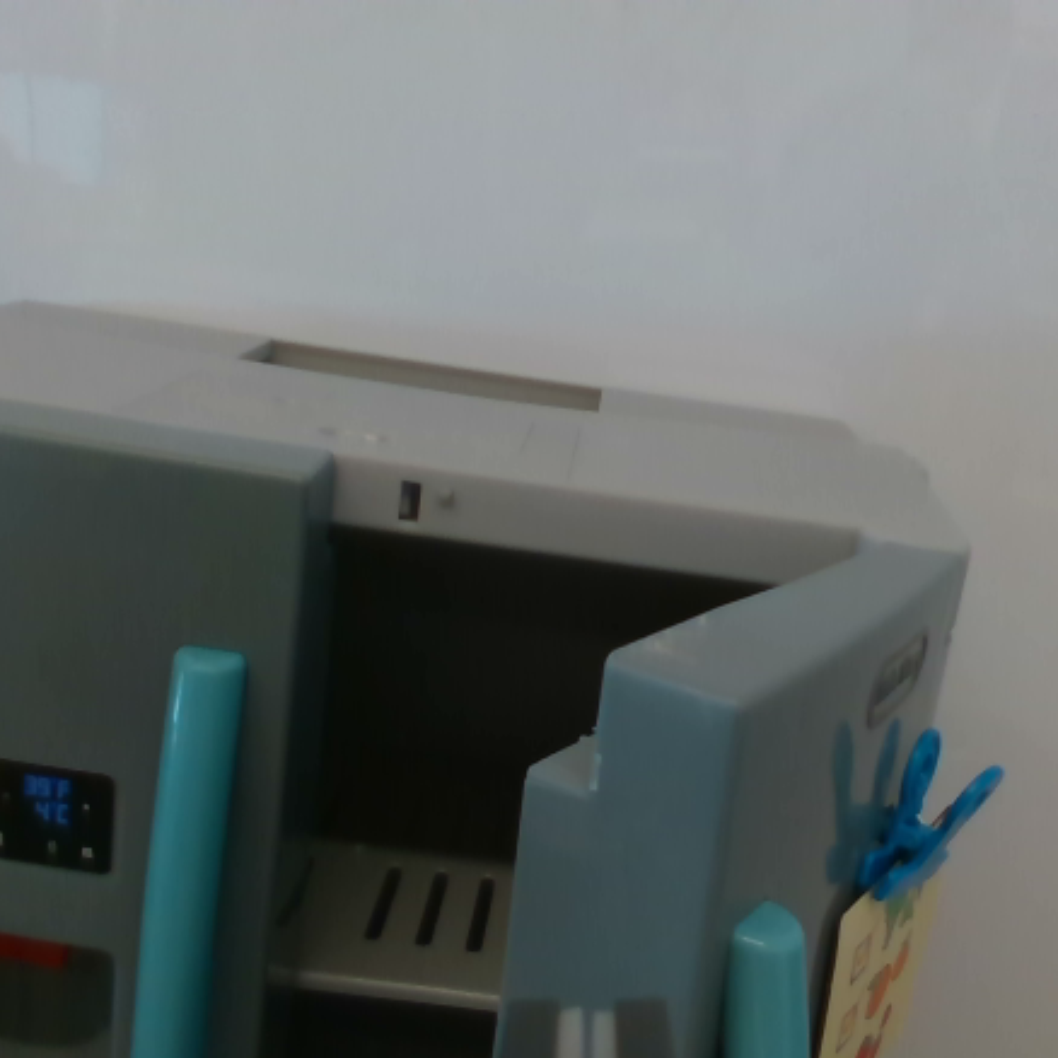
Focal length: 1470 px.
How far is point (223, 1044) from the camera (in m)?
0.408
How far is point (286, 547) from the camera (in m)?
0.370
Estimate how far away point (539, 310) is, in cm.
58.3
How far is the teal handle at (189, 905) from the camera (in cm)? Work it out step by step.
Physical size ≈ 1.8 cm
Opposite edges: (144, 900), (216, 908)
Size in the image = sqrt((216 - 144)^2 + (908 - 900)^2) = 72 px
Distance = focal length * physical size / size in the image = 1470 * 1.8 / 72 = 36.8 cm
